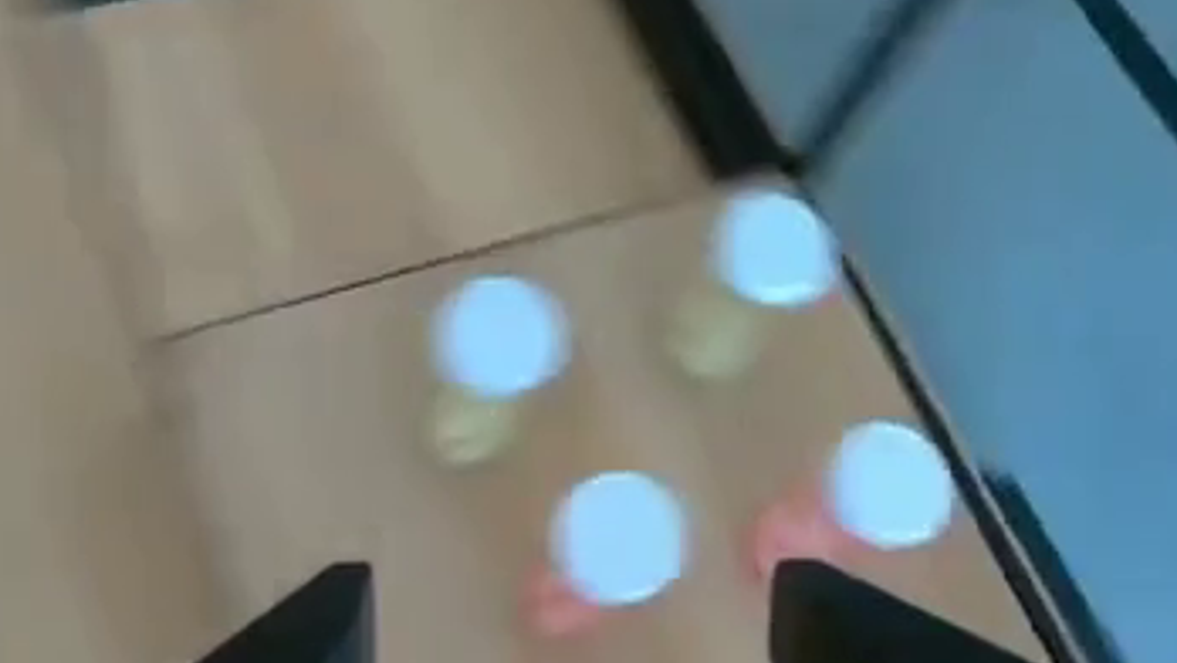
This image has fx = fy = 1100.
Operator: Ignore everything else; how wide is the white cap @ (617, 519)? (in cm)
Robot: about 2.6 centimeters
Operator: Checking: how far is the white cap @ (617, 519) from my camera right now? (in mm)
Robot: about 218 millimeters
